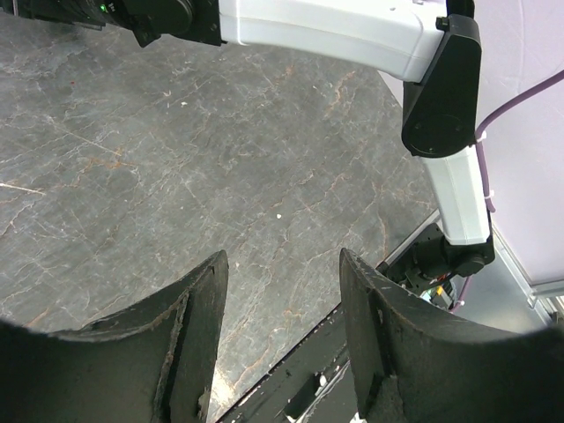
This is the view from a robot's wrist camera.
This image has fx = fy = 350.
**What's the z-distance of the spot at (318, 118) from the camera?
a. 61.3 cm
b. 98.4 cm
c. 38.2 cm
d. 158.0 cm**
a

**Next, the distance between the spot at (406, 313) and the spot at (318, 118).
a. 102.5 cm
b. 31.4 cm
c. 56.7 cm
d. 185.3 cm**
c

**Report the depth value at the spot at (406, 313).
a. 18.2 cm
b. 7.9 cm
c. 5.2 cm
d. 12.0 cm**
b

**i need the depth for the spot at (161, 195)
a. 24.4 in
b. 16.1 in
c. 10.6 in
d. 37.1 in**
b

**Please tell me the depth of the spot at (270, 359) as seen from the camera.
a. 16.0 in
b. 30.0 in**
a

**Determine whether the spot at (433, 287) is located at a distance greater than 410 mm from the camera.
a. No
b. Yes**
b

